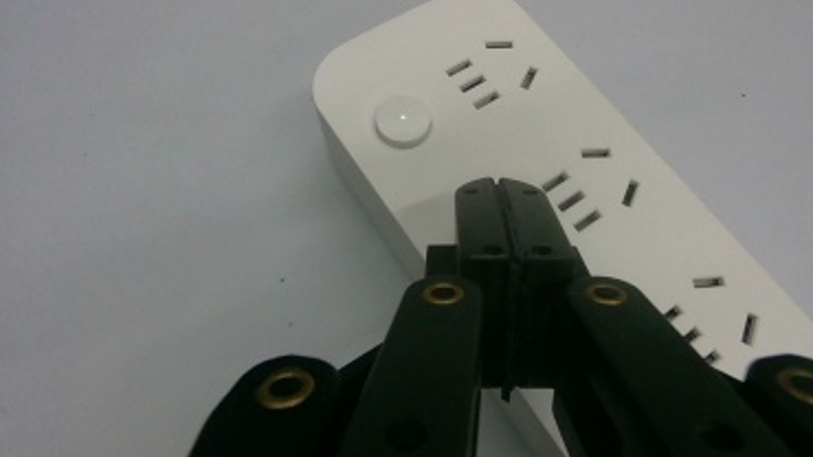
The round button less wide than 1 inch?
Yes
Compute the depth of the round button in camera coordinates. Give it in inches.
About 5 inches
